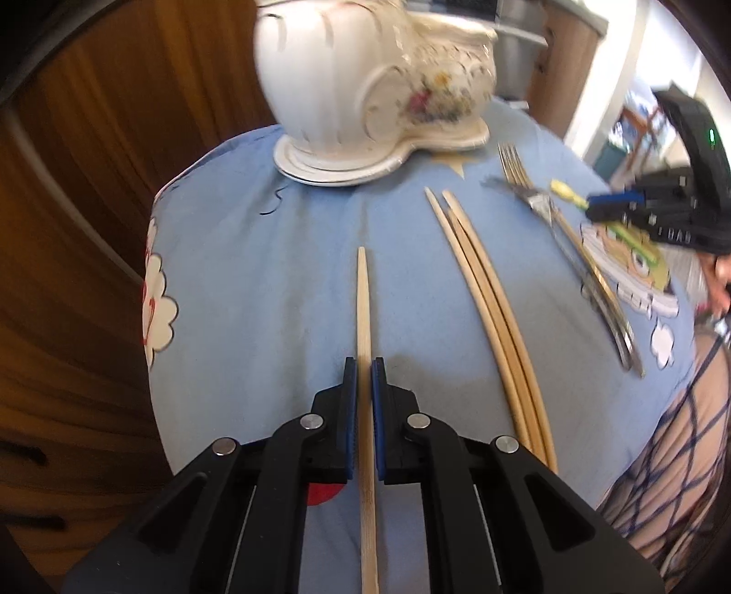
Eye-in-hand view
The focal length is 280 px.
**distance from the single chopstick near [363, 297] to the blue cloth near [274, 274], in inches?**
Straight line: 2.0in.

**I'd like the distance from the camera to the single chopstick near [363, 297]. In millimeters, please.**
Close to 144mm.

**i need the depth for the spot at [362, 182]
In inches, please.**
6.6in from the camera.

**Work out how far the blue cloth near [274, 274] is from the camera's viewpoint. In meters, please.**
That's 0.150m.

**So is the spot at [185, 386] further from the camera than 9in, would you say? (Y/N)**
N

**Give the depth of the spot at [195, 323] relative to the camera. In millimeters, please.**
Approximately 137mm.

